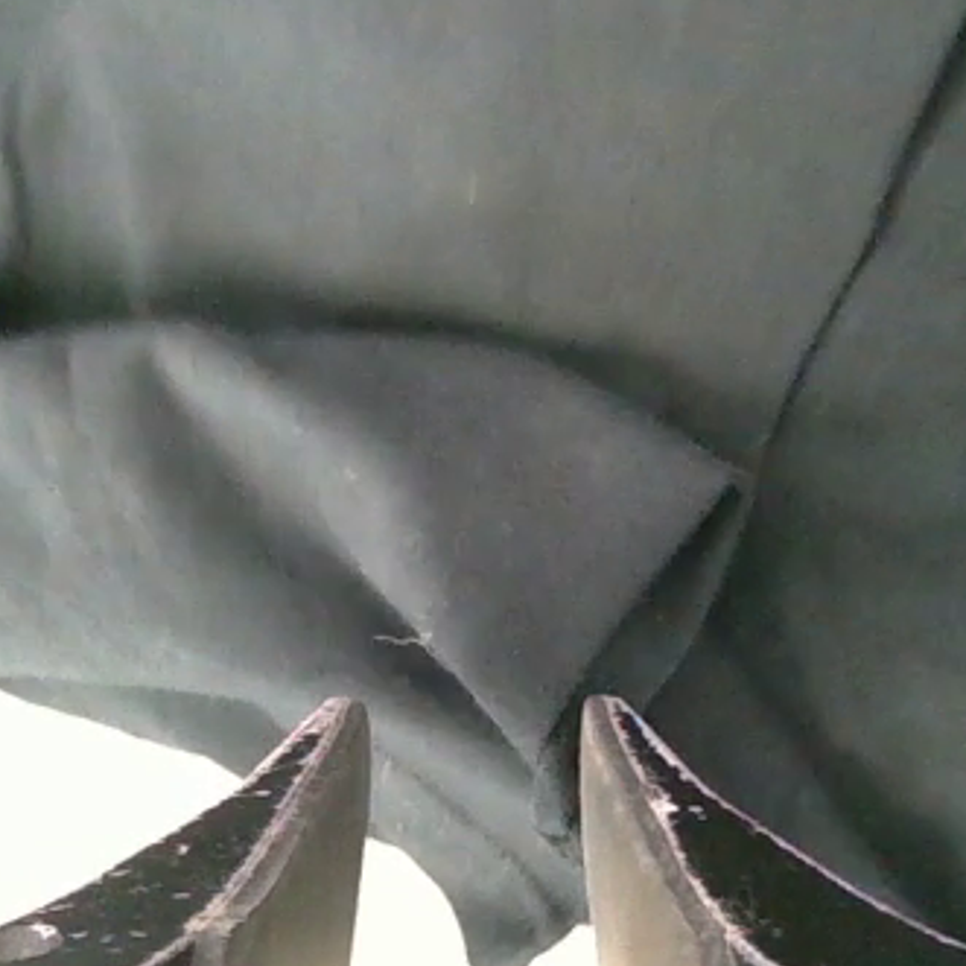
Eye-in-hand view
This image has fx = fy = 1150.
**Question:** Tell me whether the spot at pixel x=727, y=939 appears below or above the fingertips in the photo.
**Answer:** below

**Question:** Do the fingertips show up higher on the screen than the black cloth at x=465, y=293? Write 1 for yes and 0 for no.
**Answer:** 0

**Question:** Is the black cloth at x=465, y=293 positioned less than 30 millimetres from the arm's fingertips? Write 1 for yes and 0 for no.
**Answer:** 0

